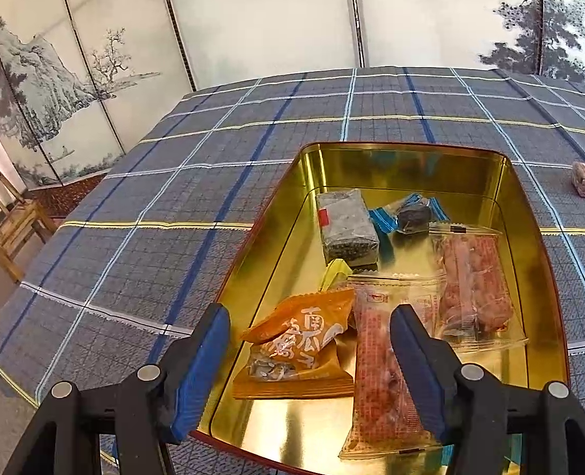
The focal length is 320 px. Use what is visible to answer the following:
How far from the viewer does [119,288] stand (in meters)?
0.252

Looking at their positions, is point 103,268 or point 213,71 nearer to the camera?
point 103,268

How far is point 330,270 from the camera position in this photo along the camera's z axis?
20.1cm

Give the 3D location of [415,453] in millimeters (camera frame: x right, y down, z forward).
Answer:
(60, 110, 125)

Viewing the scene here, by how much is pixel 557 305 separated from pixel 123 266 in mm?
330

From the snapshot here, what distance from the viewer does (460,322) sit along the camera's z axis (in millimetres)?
153

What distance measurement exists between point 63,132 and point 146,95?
56.4 centimetres

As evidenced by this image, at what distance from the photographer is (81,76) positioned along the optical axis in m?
0.920

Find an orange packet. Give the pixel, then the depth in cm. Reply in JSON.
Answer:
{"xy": [302, 347], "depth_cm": 15.2}

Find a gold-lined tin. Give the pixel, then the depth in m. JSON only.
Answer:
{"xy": [415, 148], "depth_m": 0.239}

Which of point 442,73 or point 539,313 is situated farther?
point 442,73

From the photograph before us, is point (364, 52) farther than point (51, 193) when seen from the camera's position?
No

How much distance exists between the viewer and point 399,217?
22.3cm

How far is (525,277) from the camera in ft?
0.539

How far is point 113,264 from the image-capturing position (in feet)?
0.909

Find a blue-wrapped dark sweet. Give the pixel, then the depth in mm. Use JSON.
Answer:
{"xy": [410, 212], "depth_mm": 221}

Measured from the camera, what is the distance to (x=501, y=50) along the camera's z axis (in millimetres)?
577

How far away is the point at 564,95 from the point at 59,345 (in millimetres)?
841

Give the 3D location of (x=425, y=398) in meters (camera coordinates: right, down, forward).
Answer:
(0.035, 0.044, 0.073)

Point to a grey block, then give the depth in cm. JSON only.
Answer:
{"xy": [346, 228], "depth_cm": 21.2}

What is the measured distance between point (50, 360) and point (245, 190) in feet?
0.838
